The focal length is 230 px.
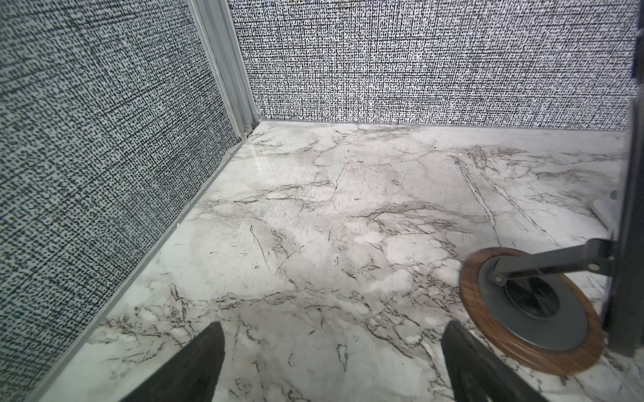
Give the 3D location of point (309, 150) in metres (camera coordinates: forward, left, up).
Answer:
(0.355, 0.033, 0.083)

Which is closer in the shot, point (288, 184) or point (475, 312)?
point (475, 312)

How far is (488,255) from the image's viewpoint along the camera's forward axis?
0.674 ft

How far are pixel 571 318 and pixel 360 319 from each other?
156 mm

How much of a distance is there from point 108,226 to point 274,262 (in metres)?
0.206

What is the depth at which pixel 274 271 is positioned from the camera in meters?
0.218

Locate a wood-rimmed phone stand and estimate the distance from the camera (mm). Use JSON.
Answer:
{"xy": [533, 308], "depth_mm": 170}

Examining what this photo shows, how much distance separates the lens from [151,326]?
0.623 ft

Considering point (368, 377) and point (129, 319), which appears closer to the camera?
point (368, 377)

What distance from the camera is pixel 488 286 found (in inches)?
7.23

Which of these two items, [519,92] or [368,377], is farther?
[519,92]

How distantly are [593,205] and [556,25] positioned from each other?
25.5 cm

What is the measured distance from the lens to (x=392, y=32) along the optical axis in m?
0.356

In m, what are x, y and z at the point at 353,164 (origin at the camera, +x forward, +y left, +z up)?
(0.323, -0.033, 0.056)

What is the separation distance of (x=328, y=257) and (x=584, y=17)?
1.517 ft

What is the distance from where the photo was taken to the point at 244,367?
166mm

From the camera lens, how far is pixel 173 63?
0.323 m

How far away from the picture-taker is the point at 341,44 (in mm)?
379
